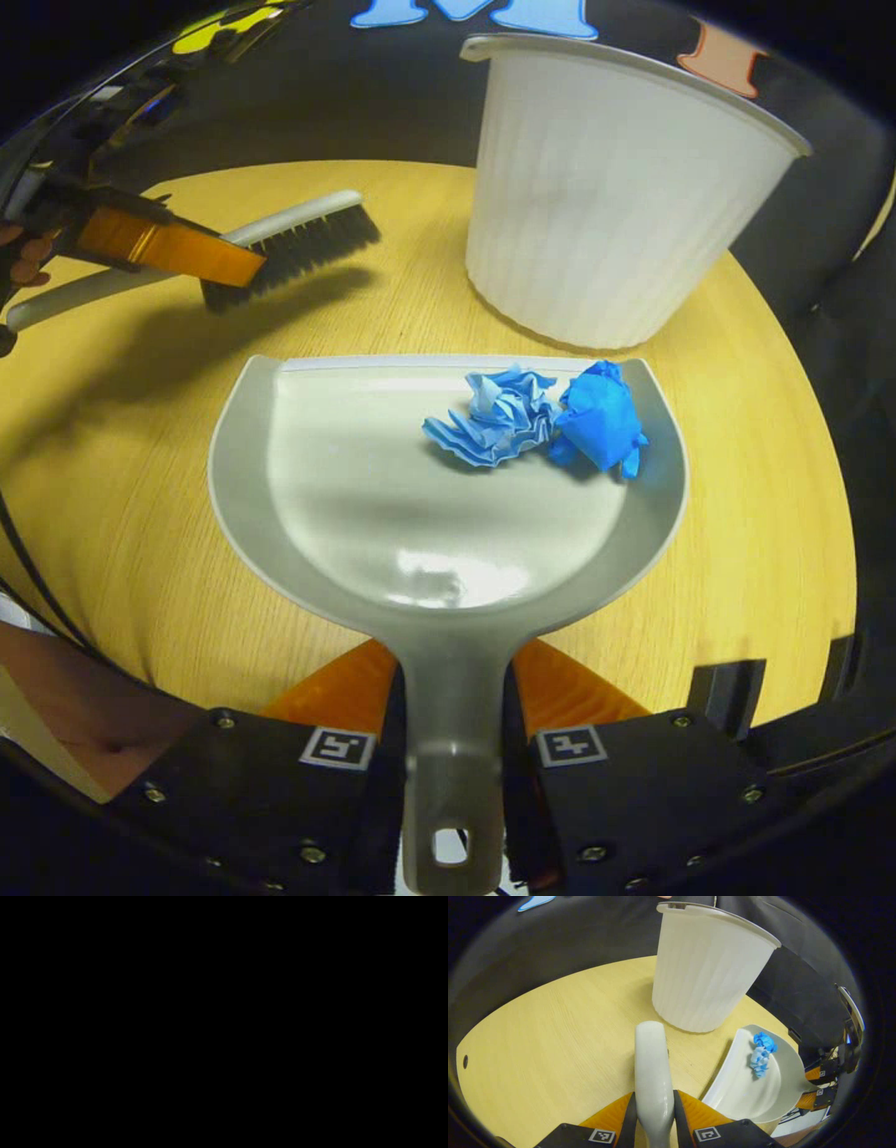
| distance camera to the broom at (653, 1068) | 133 millimetres |
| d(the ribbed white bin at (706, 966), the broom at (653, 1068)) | 179 millimetres |
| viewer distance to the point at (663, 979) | 267 millimetres |
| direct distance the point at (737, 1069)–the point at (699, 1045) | 113 millimetres |
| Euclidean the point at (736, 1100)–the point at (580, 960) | 624 millimetres |
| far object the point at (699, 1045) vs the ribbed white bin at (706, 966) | The point at (699, 1045) |
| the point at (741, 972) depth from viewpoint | 198 millimetres |
